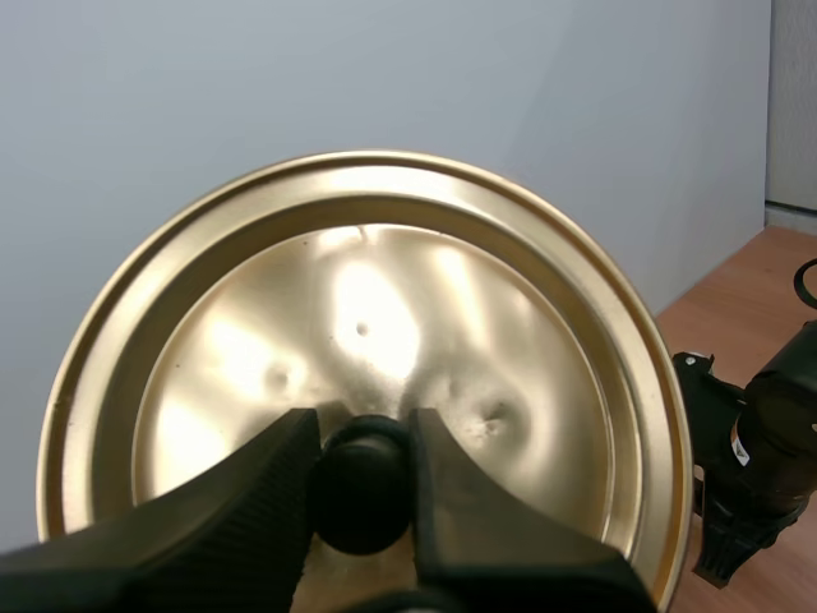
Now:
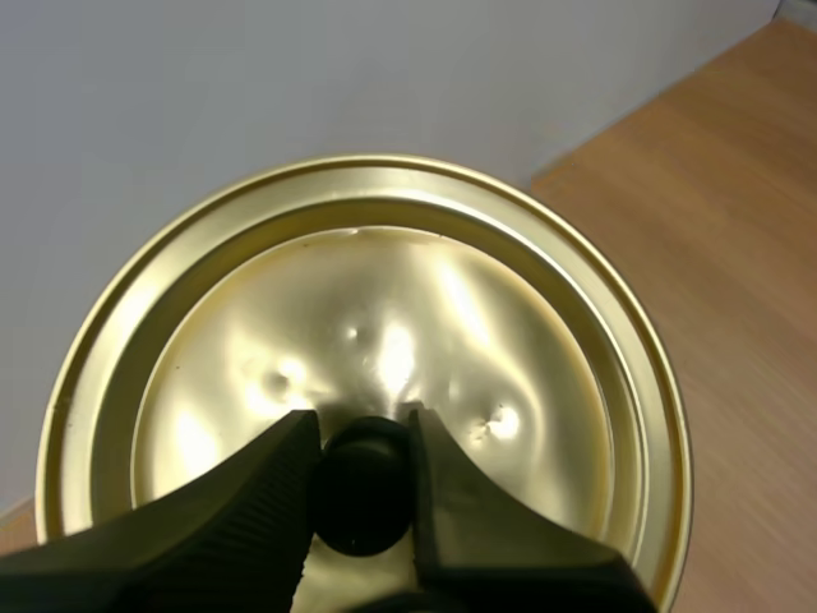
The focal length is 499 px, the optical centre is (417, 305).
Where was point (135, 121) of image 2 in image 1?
hidden
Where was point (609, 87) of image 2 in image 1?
[631, 282]
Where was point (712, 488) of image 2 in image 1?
out of view
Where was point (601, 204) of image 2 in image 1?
hidden
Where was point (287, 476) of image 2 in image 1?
on the gripper
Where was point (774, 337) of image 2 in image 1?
out of view
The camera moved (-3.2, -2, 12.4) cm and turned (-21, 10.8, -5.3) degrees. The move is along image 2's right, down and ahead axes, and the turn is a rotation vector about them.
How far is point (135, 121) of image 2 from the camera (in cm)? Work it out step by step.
Match in image 1: hidden, so can't triangulate
Depth ~ 27.9 cm
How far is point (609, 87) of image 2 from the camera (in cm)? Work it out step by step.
Match in image 1: (631, 282)
Lens distortion: small
Without the rotation = (631, 282) rotated by (21, -10.8, 5.3) degrees = (548, 111)
Disparity in x = 548 - 609 = -61 px
Pixels from centre = 548 - 417 = 131 px
Depth = (focal length * move right - pixels from centre * move ahead) / disparity = (499 * (-3.2) - 131 * 12.4) / (-61) = (-1596.8 - 1624.4) / (-61) = -3221.2 / (-61) = 52.8 cm
